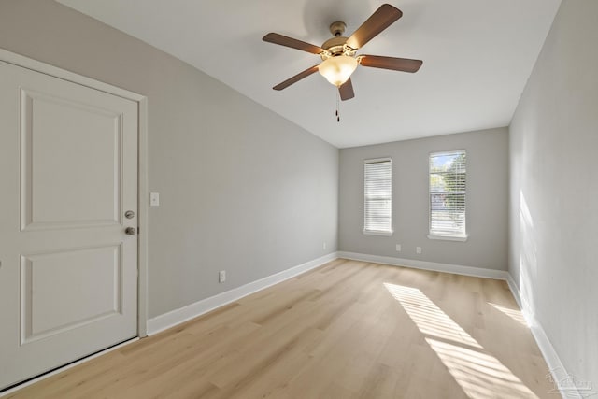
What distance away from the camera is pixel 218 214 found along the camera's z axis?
295cm

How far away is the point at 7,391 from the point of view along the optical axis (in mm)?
1574

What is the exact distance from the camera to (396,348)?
6.95 ft

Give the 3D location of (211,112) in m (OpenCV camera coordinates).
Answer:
(-1.00, -0.99, 2.88)

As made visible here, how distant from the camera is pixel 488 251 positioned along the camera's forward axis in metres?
4.27

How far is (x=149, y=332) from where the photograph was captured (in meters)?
2.28

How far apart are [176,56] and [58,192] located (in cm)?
160

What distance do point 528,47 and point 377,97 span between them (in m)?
1.42

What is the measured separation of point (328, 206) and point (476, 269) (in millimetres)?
2844

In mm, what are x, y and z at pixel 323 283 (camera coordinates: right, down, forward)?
(377, 1281, 3836)

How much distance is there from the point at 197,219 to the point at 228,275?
82cm

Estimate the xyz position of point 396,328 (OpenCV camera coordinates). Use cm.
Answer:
(96, 126, 246)

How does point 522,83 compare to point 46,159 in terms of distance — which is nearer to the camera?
point 46,159

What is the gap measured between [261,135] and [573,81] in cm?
301

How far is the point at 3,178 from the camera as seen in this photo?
1.60 metres

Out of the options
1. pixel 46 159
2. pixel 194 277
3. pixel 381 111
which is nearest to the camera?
pixel 46 159

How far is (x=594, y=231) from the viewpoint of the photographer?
1259mm

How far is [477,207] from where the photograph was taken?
436 centimetres

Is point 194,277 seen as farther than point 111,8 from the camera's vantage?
Yes

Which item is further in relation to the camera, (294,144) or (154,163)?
(294,144)

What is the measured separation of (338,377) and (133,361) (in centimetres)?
155

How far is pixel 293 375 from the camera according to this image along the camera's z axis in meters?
1.77

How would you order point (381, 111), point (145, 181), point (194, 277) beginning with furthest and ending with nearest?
point (381, 111) → point (194, 277) → point (145, 181)
